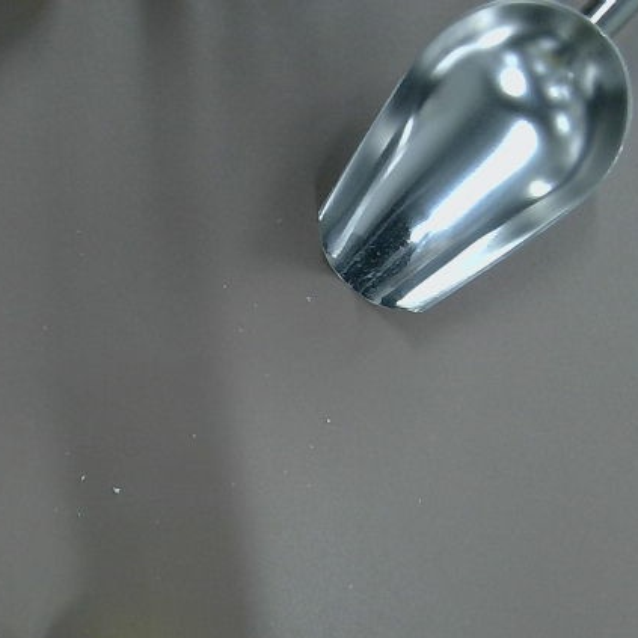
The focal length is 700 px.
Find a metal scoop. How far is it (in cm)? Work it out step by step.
Pixel: (480, 159)
Edge pixels: (405, 76), (579, 204)
Apparent span = √((579 - 405)² + (204 - 76)²) = 216 px
Physical span ≈ 9.6 cm
Depth = focal length × physical span / apparent span = 700 × 9.6 / 216 = 31.1 cm
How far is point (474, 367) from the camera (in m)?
0.35
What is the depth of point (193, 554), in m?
0.37
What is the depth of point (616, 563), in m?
0.35
